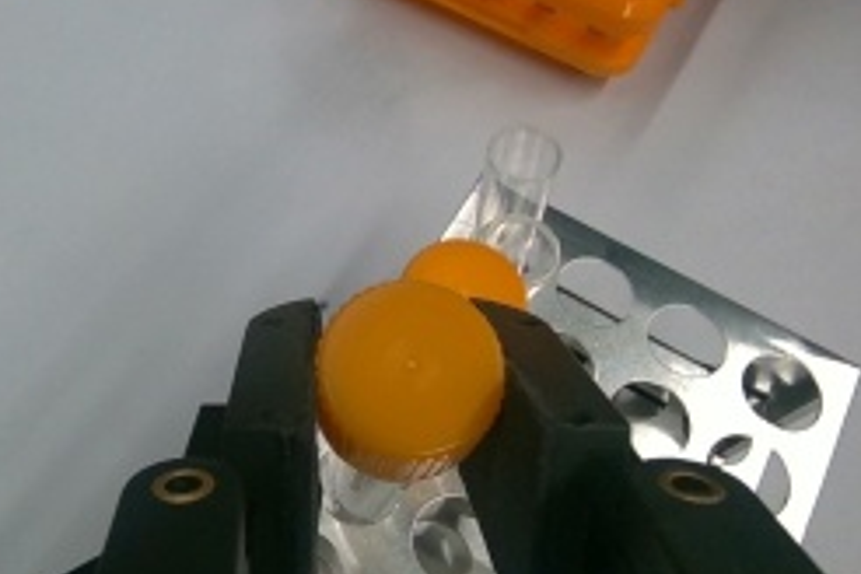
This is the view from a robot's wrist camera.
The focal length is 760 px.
Width-wise, the orange cap @ (407, 348) comes in at 2.1 cm.
The camera is separated from the orange cap @ (407, 348) by 8.7 cm.
